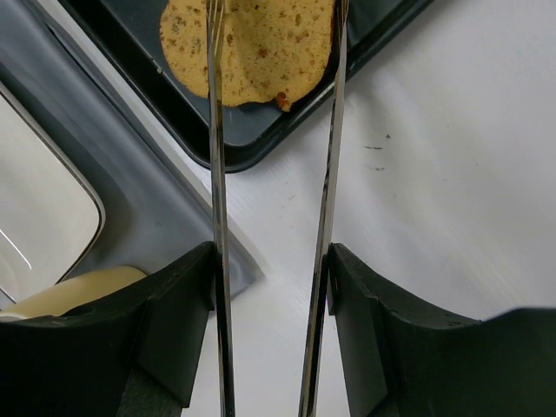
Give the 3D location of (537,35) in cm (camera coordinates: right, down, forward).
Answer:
(14.0, -9.5, 18.8)

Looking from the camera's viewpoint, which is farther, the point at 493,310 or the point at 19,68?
the point at 19,68

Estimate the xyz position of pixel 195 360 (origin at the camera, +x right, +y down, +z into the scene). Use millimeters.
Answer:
(-32, 54, 119)

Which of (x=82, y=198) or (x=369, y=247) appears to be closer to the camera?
(x=369, y=247)

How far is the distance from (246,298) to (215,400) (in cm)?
11.6

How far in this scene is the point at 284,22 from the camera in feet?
0.65

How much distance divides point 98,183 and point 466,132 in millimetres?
280

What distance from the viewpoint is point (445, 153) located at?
214 millimetres

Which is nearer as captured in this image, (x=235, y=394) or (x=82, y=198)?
(x=82, y=198)

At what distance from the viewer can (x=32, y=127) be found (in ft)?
0.82

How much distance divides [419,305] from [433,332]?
0.04 metres

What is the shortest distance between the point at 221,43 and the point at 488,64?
0.16m

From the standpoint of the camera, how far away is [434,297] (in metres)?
0.24

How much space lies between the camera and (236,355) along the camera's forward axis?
29.5 centimetres

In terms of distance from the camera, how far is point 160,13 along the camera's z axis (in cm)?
23.8

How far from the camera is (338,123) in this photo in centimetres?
22.3

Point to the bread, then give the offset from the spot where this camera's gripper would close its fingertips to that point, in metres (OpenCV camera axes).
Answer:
(252, 48), offset (-0.014, -0.114, 0.056)

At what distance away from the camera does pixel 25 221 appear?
30.0cm
